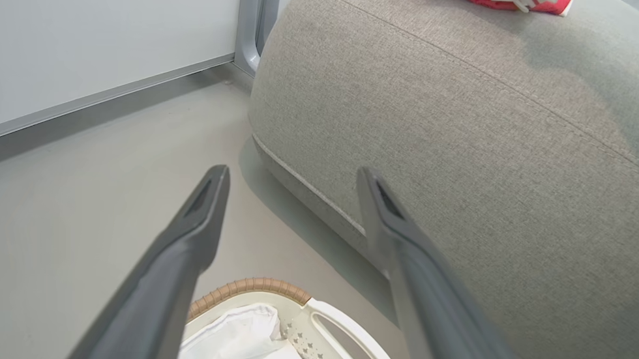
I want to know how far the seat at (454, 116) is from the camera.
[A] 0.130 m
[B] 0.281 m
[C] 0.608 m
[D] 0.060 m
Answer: [B] 0.281 m
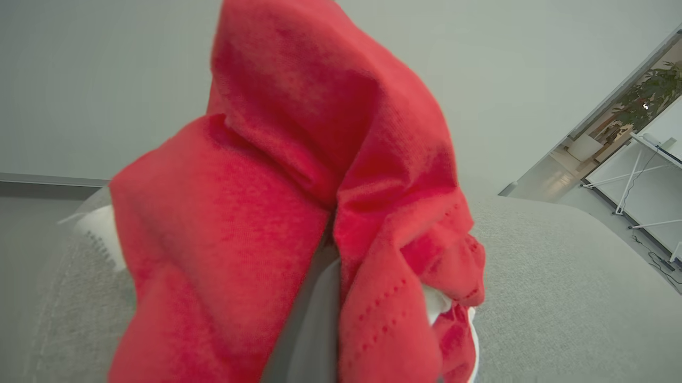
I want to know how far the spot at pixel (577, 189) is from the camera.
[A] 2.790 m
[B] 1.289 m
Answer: [A] 2.790 m
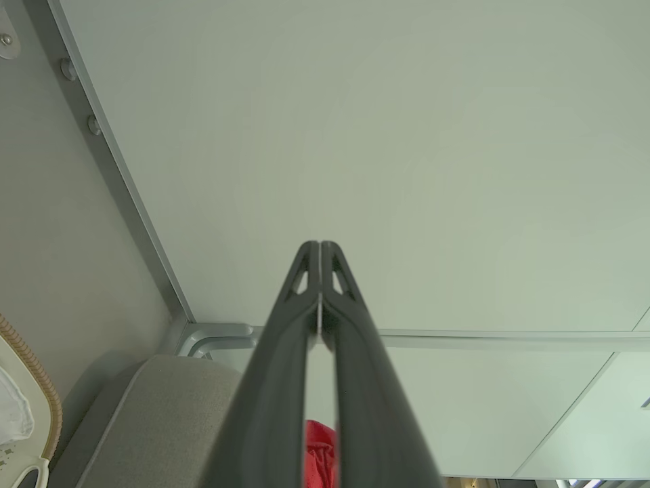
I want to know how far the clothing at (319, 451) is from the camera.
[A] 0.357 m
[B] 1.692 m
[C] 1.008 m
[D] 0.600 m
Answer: [D] 0.600 m
